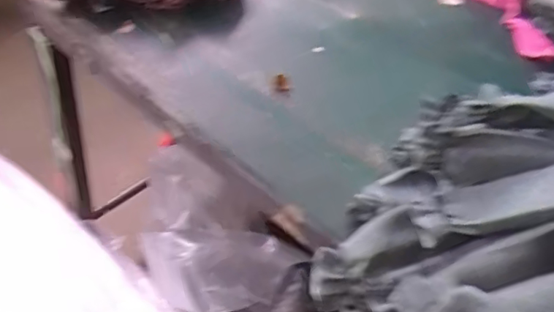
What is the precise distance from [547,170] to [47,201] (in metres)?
0.937

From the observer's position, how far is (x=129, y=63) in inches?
25.27

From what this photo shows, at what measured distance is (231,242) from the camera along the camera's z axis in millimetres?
845

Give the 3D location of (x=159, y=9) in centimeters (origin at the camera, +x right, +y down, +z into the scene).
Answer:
(-16.7, -20.7, 74.6)

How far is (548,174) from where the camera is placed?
486 mm

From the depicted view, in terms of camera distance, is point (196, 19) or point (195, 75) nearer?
point (195, 75)

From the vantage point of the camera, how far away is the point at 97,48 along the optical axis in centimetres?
67.9

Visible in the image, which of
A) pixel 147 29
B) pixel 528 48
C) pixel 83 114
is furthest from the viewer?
pixel 83 114

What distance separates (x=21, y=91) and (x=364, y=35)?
1369mm

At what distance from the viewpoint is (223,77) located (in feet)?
2.175

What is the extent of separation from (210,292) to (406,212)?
413 millimetres

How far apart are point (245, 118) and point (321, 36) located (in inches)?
7.26

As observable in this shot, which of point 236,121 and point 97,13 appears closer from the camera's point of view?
point 236,121

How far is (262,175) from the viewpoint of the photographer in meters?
0.578

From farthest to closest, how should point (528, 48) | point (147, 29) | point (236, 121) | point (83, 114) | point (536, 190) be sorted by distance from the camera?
point (83, 114) → point (528, 48) → point (147, 29) → point (236, 121) → point (536, 190)

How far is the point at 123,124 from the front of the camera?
1.731m

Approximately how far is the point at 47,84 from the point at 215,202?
359mm

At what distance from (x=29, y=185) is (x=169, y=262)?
473mm

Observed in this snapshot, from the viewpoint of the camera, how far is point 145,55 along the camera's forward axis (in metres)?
0.666

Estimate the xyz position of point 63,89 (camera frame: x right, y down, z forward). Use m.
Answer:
(-0.375, -0.115, 0.910)

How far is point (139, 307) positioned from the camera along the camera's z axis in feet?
3.132

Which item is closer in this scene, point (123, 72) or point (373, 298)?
point (373, 298)

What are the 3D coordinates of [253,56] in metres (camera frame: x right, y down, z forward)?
(-0.031, -0.131, 0.704)
